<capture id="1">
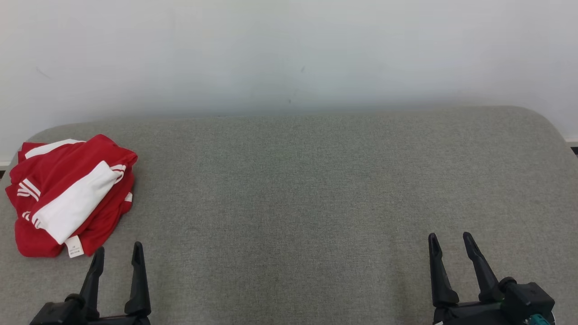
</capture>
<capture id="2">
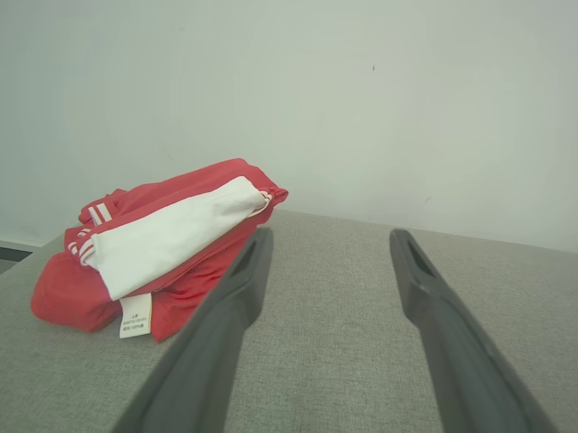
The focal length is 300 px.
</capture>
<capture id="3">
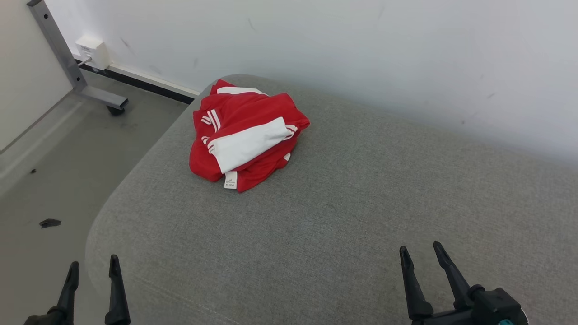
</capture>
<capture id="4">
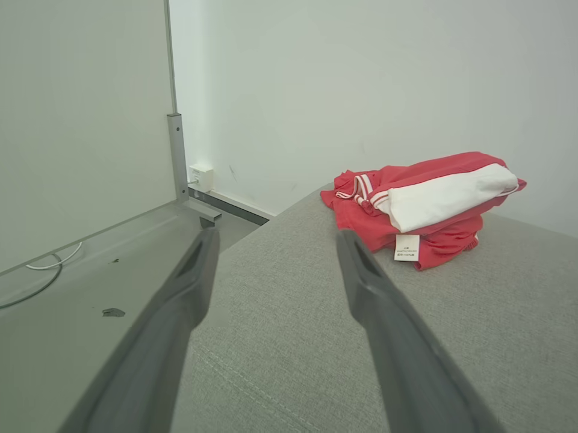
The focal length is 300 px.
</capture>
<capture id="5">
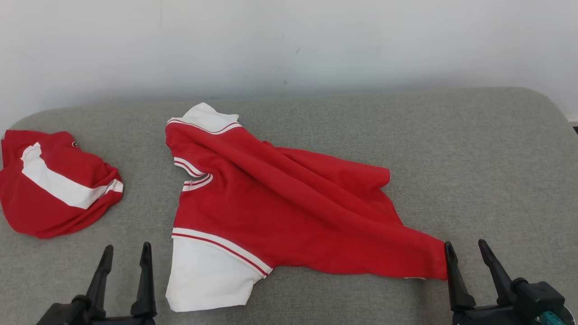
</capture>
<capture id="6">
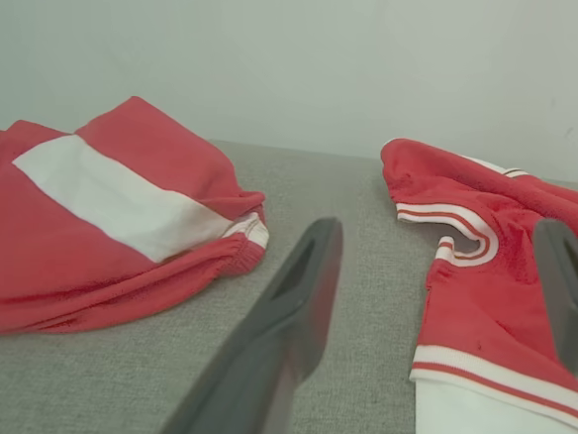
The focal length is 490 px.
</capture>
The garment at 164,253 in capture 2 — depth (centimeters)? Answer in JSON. {"estimate_cm": 25.0}
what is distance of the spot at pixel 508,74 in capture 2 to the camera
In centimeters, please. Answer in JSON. {"estimate_cm": 52.8}
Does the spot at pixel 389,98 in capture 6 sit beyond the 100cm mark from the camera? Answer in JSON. {"estimate": false}
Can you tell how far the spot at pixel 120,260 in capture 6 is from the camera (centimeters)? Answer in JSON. {"estimate_cm": 27.6}
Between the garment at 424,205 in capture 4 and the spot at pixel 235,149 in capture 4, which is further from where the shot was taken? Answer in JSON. {"estimate": "spot at pixel 235,149 in capture 4"}
